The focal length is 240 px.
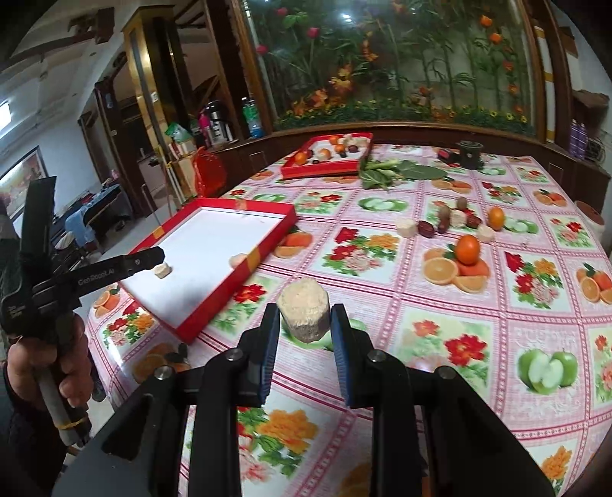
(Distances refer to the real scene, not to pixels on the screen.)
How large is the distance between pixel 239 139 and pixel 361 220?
158.3 centimetres

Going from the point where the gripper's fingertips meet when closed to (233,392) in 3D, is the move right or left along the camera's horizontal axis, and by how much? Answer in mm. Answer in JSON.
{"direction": "left", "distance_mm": 22}

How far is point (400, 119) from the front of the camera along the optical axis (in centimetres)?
111.1

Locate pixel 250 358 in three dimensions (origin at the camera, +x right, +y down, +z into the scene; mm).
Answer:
(-18, 37, 75)

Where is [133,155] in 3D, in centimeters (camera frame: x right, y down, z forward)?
(-269.6, -153.8, 279.0)

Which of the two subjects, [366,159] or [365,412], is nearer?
[365,412]

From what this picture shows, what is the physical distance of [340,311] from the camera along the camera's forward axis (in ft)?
0.36

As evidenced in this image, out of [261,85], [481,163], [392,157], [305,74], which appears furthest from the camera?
[261,85]

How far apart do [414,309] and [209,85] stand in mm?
2340

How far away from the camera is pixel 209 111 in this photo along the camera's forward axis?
161.9 centimetres

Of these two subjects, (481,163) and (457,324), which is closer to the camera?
(457,324)

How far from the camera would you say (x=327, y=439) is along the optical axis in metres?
0.13

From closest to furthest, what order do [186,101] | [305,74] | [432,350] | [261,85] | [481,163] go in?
[432,350]
[481,163]
[305,74]
[261,85]
[186,101]

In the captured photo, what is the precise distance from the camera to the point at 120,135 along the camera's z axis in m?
2.47

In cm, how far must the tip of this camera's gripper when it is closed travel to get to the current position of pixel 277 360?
9.4

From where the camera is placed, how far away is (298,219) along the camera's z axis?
1.288 feet

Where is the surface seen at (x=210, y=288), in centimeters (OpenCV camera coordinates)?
(-12.0, 4.7, 28.8)

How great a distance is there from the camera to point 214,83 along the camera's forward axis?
1.55 metres

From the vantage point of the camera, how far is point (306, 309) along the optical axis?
4.30 inches

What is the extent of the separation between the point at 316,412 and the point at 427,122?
138.0 centimetres

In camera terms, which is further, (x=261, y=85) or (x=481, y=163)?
(x=261, y=85)

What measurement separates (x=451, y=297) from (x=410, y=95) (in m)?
1.32

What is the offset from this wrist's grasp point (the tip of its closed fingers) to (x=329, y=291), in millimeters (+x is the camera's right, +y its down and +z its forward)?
(27, 6, 124)

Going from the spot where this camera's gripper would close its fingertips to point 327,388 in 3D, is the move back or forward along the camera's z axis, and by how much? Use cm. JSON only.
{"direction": "forward", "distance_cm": 3.7}

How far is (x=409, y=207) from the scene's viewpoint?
0.35 metres

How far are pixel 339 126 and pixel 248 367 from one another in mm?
1410

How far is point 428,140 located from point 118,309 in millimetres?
1424
